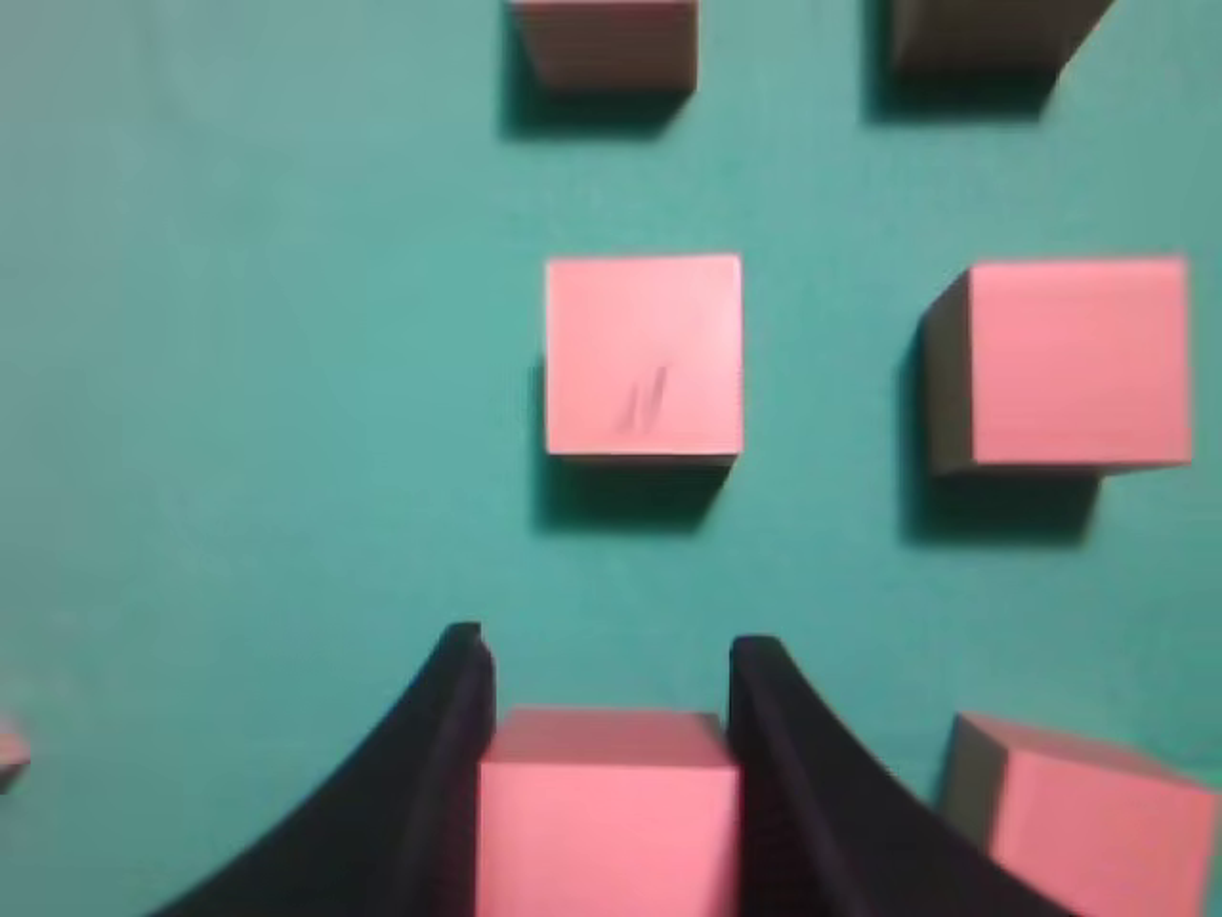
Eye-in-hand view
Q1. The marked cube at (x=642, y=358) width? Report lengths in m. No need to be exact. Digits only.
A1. 0.03

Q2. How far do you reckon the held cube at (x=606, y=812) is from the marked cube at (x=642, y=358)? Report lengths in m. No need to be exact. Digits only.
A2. 0.07

